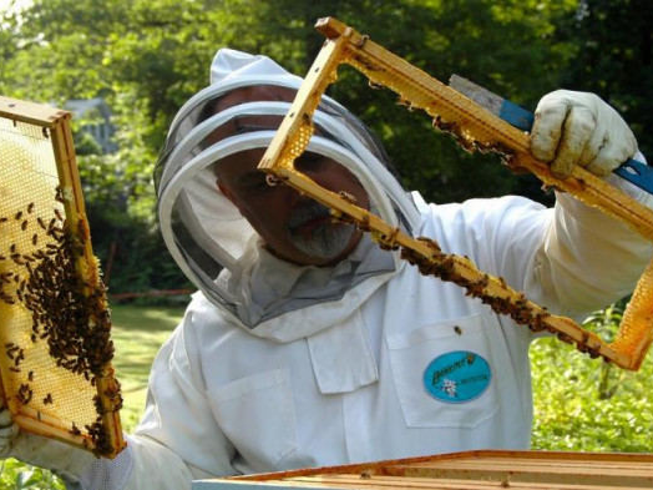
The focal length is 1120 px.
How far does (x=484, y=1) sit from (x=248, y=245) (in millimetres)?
15814

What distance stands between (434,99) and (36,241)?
1.02 metres

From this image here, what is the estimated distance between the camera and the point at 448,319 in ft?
10.9

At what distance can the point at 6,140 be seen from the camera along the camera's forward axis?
2.57 metres

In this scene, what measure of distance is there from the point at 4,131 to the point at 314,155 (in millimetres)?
1052

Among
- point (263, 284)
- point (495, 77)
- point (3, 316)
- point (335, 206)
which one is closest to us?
point (335, 206)

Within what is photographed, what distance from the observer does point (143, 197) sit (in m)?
24.9

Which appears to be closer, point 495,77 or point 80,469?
point 80,469

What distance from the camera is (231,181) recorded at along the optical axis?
138 inches

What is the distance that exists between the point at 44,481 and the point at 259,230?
45.2 inches

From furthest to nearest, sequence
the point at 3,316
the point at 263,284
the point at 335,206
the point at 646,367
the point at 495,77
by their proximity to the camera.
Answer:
the point at 495,77
the point at 646,367
the point at 263,284
the point at 3,316
the point at 335,206

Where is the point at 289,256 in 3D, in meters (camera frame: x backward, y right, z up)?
(-3.47, -0.11, -0.03)

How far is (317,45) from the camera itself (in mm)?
19328

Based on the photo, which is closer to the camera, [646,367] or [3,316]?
[3,316]

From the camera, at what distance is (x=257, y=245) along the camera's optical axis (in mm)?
3653

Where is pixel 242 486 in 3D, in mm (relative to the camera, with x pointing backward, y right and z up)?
(-1884, -141, -406)

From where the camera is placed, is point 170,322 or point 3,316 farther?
point 170,322

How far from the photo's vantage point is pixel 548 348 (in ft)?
29.5

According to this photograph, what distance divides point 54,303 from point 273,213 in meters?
0.92

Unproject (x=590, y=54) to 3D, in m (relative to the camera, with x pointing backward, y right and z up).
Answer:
(-24.65, 5.77, 4.17)

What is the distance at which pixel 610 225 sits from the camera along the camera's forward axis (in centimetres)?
284

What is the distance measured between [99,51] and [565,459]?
20.6 meters

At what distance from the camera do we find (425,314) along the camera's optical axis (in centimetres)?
334
